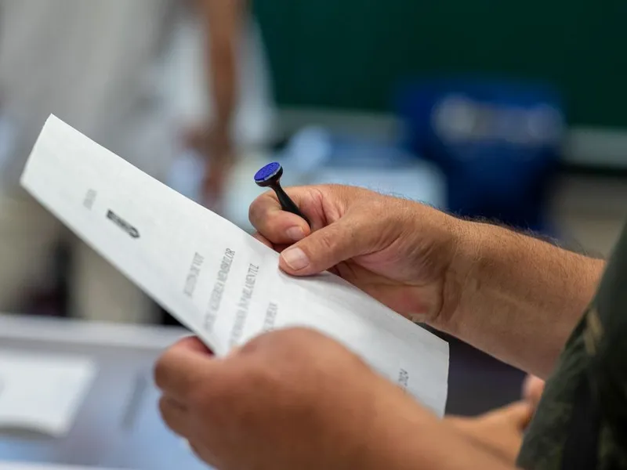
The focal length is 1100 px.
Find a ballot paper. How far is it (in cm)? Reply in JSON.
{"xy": [216, 266], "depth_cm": 61.3}
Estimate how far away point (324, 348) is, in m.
0.553
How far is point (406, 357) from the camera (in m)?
0.633
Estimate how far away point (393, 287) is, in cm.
73.6
